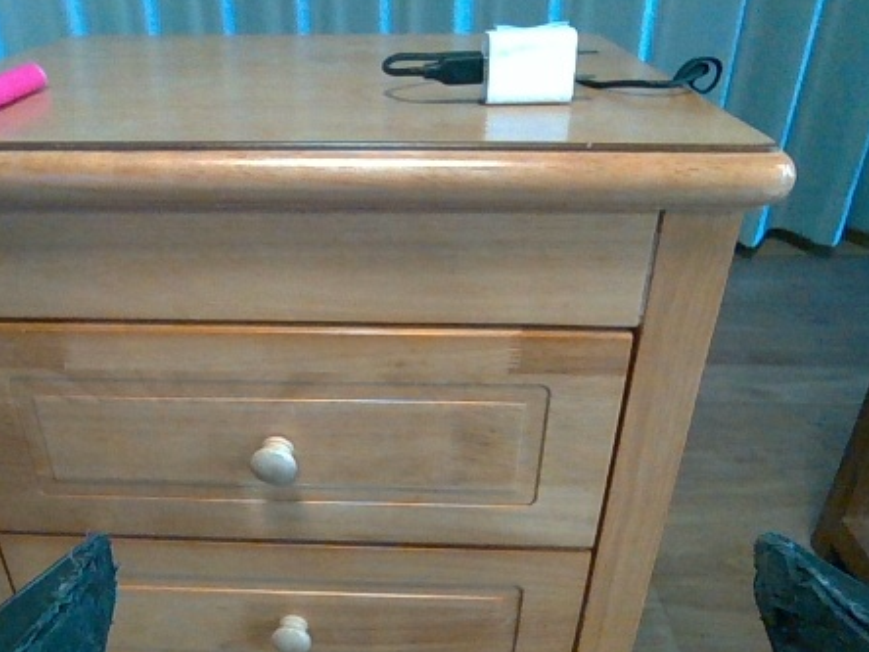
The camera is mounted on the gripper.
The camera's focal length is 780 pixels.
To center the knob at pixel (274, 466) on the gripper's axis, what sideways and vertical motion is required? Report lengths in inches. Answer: left: 2.1, down: 7.1
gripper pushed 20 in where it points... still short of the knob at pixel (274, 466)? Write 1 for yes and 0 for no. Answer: 0
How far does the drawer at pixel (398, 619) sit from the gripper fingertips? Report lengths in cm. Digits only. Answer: 43.5
